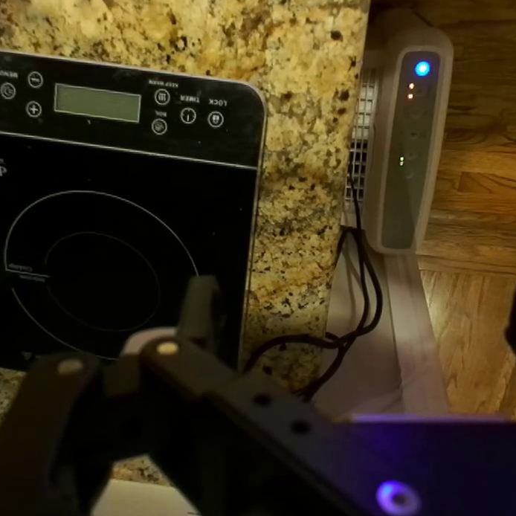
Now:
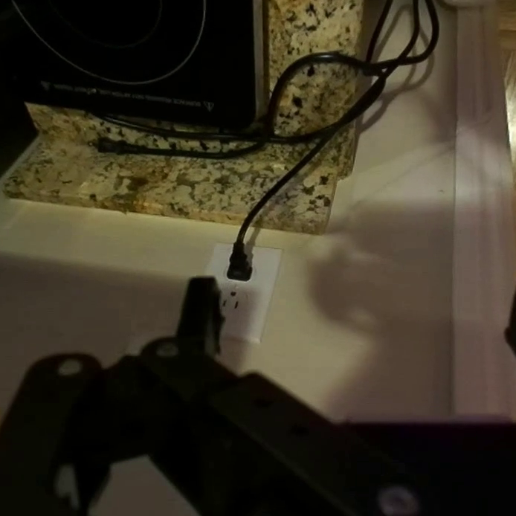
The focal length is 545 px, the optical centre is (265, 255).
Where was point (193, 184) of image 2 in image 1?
hidden
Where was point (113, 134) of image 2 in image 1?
hidden
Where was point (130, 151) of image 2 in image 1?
hidden
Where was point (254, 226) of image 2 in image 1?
hidden
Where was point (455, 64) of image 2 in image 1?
[390, 310]
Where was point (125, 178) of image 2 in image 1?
hidden
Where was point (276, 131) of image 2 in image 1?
hidden
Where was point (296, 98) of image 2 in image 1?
[266, 367]
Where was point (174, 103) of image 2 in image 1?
hidden
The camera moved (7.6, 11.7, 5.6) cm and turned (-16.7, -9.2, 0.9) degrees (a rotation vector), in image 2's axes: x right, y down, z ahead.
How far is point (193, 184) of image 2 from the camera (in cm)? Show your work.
Same point in image 1: hidden, so can't triangulate
Depth ≈ 67.3 cm
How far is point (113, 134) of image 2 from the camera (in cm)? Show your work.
Same point in image 1: hidden, so can't triangulate
Depth ≈ 71.9 cm
